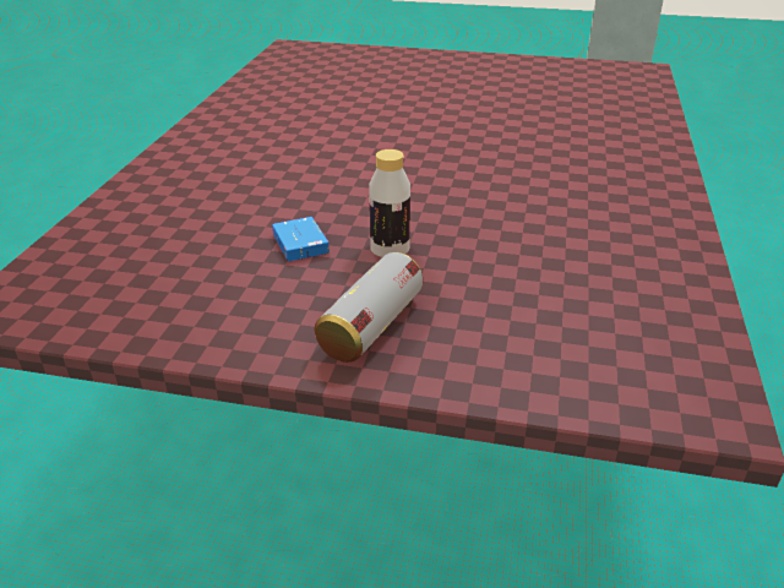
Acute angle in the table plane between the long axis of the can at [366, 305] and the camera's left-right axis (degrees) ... 61°
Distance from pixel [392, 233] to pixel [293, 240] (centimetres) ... 11.8 centimetres
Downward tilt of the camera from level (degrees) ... 35°
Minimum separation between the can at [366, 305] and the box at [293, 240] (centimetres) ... 9.5 centimetres
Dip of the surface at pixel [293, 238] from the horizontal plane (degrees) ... 0°
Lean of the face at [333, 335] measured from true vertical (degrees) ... 0°
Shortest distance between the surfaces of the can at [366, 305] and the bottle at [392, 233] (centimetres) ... 6.1 centimetres
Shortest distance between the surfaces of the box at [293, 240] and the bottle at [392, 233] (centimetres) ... 4.9 centimetres
